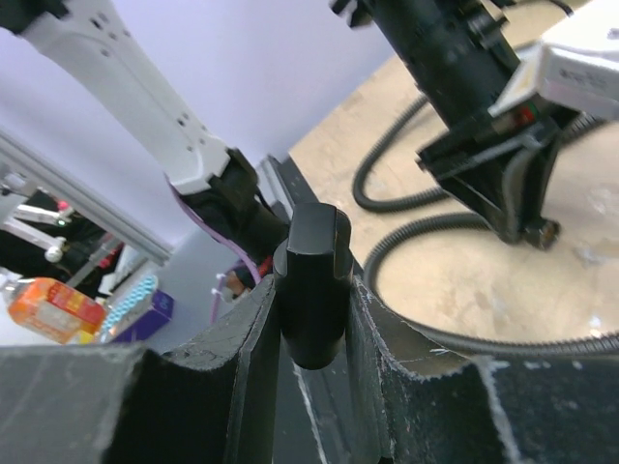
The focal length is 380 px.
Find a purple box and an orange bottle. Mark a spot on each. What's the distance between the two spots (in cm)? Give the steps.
Purple box: pixel (155, 311), depth ~ 58.0 cm
Orange bottle: pixel (53, 303), depth ~ 70.9 cm
Gap in the image plane ~ 24.9 cm
Depth gap = 70.9 - 58.0 = 12.9 cm
Distance = sqrt(gap in the image plane**2 + depth gap**2) = sqrt(24.9**2 + 12.9**2) = 28.0 cm
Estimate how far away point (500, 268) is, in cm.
29.9
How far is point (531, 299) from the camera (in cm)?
26.8
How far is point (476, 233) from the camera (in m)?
0.333
